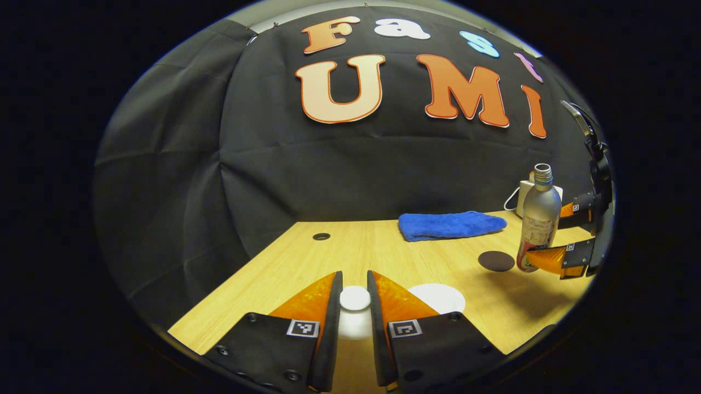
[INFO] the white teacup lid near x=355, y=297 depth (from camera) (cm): 10.3
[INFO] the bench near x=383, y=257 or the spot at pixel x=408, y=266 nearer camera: spot at pixel x=408, y=266
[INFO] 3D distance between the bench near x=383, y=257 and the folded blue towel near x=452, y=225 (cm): 25.2
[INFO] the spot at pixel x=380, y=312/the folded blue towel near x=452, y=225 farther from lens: folded blue towel near x=452, y=225
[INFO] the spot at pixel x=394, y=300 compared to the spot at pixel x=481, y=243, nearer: spot at pixel x=394, y=300
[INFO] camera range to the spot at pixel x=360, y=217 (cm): 64.4
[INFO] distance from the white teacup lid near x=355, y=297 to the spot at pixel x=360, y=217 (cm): 54.1
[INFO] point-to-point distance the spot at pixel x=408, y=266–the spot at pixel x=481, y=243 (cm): 23.6
